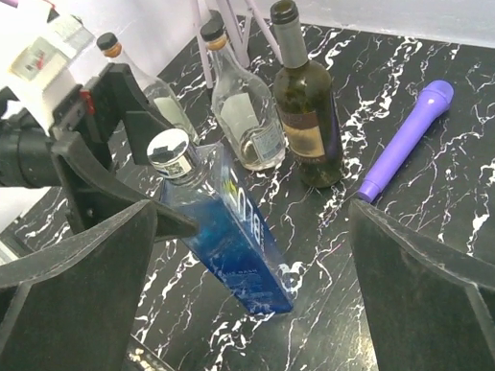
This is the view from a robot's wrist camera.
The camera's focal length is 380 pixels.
If the silver cap at (172,154) had to be moved to sit on the centre marker, should it go right or left?
(a) right
(b) left
(a) right

If two balls were rolled at equal speed straight from the camera, one to the silver cap at (172,154) and one to the wine bottle at (304,84), which object would be hit later, the wine bottle at (304,84) or the silver cap at (172,154)?
(a) the wine bottle
(b) the silver cap
(a) the wine bottle

In the camera image, which way should you not move to go from the silver cap at (172,154) toward the wine bottle at (304,84), left or right?
(a) right
(b) left
(b) left

Which would a lidar pulse from the camera bounce back from sooner: the silver cap at (172,154) or the wine bottle at (304,84)?
(a) the silver cap
(b) the wine bottle
(a) the silver cap

